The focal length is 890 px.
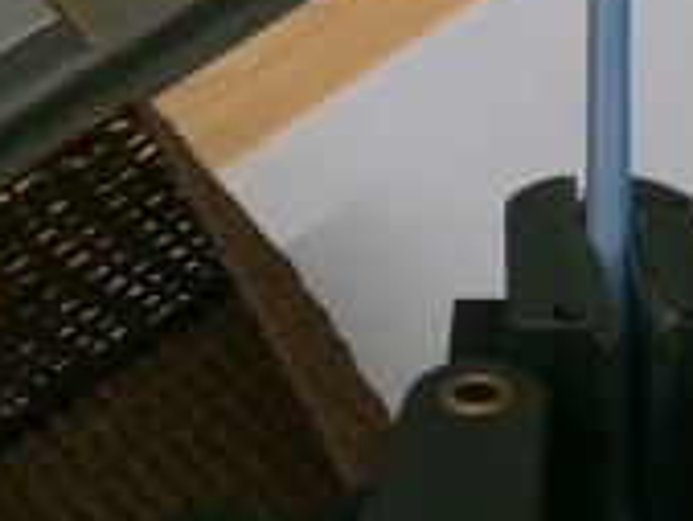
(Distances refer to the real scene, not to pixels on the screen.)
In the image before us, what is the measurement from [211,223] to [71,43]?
1.29m

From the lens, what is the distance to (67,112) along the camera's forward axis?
4.729 ft

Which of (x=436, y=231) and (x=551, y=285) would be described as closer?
(x=551, y=285)

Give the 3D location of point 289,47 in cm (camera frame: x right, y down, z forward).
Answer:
(-3.1, -12.3, 51.8)

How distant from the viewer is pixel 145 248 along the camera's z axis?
0.39m

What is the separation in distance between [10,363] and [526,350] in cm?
35.6

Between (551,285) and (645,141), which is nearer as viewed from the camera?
(551,285)

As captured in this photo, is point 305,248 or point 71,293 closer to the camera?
point 71,293

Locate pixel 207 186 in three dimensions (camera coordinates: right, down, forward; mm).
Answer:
(-46, -26, 320)

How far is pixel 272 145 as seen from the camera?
46.1 cm

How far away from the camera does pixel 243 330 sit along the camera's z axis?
1.330 ft

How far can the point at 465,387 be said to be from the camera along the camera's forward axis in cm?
7.6

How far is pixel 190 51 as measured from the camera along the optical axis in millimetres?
1412

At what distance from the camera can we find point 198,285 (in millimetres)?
417

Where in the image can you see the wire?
[608,18]

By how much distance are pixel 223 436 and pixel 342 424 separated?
143 mm

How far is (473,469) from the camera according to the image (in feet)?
0.21

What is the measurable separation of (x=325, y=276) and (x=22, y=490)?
0.15 metres
